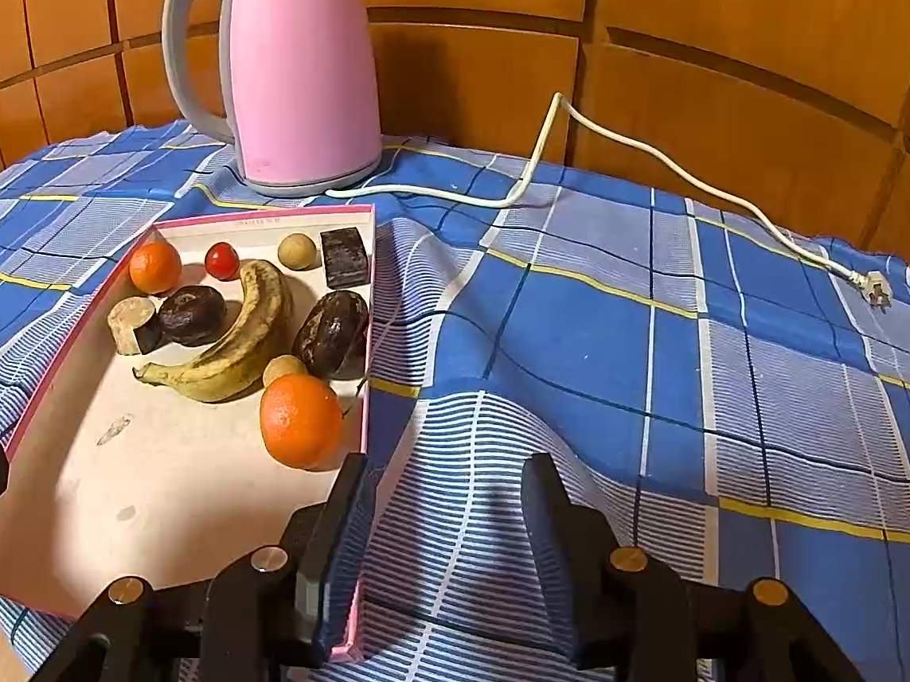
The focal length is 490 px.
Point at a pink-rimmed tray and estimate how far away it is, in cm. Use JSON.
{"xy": [146, 481], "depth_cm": 19.7}
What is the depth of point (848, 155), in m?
0.383
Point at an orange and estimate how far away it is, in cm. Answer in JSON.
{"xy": [300, 417], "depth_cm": 19.4}
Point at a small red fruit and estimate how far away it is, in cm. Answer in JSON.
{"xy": [220, 259], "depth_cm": 31.2}
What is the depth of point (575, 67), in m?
0.455
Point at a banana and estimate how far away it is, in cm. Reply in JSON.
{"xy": [229, 367], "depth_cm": 22.8}
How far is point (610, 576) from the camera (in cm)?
7.2
